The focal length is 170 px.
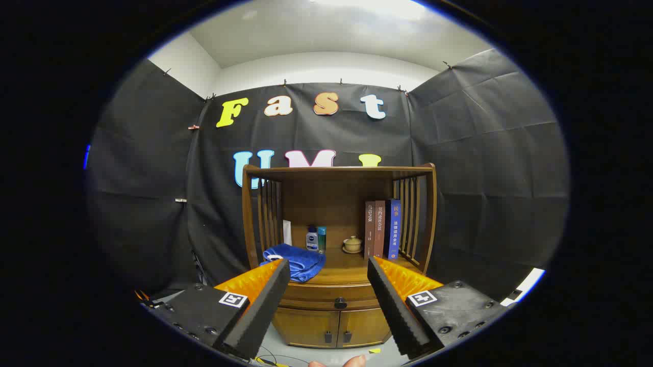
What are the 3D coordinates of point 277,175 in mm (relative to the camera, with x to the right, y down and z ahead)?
(-164, -54, 497)

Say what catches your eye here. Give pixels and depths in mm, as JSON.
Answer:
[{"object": "small white-and-blue bottle", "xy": [311, 238], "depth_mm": 708}, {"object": "cabinet", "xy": [339, 244], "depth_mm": 755}, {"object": "blue towel", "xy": [298, 260], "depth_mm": 479}]

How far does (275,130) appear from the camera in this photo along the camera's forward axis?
111.4cm

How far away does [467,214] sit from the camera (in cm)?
71.2

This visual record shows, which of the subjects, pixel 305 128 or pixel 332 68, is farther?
pixel 332 68

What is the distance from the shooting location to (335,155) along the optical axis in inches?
43.75

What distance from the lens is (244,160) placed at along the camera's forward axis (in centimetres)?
107.5

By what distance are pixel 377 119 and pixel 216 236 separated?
1650mm

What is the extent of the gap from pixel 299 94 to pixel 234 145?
27.82 inches

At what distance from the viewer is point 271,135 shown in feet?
3.635

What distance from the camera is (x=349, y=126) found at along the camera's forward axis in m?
1.153

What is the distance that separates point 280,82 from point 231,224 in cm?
145.5

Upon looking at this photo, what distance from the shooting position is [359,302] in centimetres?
39.4

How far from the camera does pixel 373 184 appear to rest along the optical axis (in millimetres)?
774

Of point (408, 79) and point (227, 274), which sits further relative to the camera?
point (408, 79)

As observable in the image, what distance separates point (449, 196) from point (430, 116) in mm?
718

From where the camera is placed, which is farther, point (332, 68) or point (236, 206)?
point (332, 68)

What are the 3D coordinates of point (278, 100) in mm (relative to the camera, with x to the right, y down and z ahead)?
(-428, -850, 1139)
